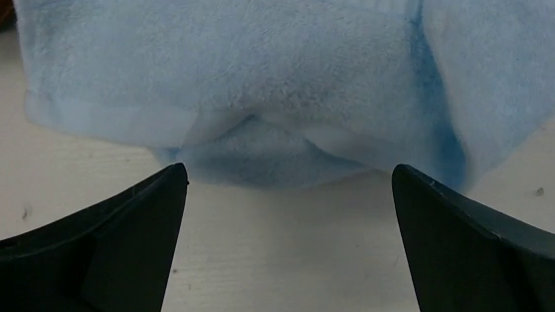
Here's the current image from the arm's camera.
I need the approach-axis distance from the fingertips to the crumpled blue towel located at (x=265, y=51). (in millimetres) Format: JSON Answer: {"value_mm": 41}
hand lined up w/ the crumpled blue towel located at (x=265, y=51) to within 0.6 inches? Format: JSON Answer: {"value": false}
